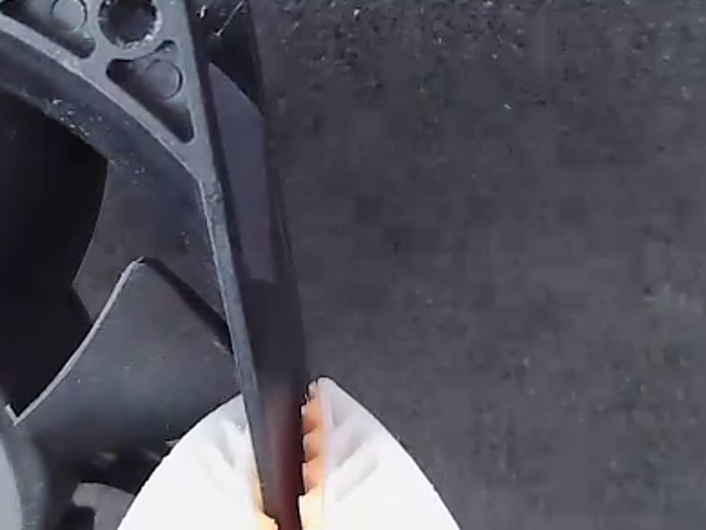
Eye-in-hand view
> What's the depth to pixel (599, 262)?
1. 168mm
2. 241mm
1
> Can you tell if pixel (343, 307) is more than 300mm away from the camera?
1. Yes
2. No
2
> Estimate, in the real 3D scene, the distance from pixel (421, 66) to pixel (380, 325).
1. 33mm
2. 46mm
2
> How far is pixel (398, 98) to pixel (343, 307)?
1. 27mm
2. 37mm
2
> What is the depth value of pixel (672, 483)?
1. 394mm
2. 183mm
2
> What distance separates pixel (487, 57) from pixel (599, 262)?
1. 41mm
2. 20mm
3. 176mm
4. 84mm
1
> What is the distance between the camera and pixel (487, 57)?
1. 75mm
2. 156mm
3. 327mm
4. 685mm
2
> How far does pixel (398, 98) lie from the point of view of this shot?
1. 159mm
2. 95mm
1
